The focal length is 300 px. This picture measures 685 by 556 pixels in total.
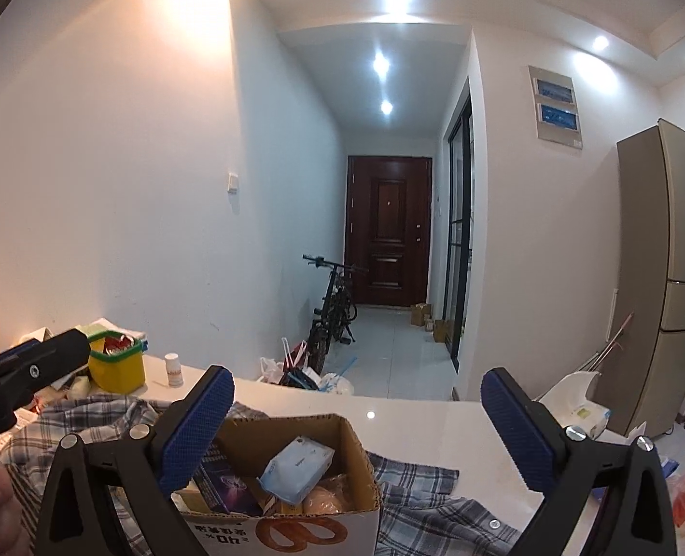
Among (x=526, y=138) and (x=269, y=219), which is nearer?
(x=526, y=138)

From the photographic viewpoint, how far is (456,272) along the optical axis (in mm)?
2613

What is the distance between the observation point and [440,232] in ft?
11.125

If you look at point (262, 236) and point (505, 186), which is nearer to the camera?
point (505, 186)

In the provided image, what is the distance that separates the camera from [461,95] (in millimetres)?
1830

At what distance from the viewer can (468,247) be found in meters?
2.345

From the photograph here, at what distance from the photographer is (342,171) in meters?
3.781

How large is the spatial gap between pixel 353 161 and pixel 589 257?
11.320 ft

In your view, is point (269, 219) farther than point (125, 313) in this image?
Yes

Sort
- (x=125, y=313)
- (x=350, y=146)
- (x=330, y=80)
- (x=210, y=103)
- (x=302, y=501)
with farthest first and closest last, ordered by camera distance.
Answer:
(x=350, y=146) → (x=330, y=80) → (x=210, y=103) → (x=125, y=313) → (x=302, y=501)

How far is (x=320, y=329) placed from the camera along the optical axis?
6.958 ft

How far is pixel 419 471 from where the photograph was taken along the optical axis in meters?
0.310

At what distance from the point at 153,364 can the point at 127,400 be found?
22.4cm

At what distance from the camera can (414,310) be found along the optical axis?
3430 millimetres

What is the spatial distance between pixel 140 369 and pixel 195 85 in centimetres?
108.4

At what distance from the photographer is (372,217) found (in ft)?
13.462

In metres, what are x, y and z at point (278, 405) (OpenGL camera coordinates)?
(-0.113, -0.219, -0.473)

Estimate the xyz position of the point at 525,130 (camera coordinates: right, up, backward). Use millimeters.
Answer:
(983, 811, -1239)

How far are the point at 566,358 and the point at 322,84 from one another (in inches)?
115.09

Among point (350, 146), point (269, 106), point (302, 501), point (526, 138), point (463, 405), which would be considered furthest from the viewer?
point (350, 146)

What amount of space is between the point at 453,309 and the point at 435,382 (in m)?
0.877

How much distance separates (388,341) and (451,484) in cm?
265.6

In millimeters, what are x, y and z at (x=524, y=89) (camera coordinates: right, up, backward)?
(1014, 1084, -1196)
